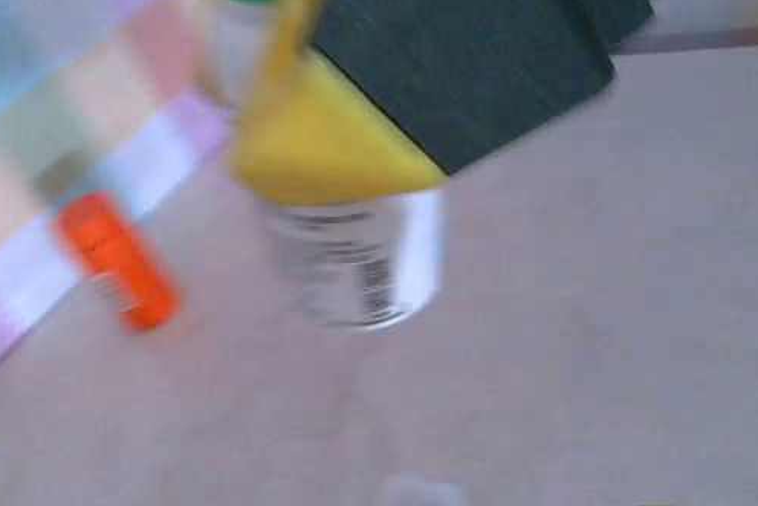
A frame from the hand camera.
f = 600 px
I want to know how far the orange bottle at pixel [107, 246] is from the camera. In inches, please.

17.5 in

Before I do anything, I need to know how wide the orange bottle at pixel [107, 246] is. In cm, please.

4.3 cm

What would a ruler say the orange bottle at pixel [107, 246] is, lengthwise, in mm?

115 mm

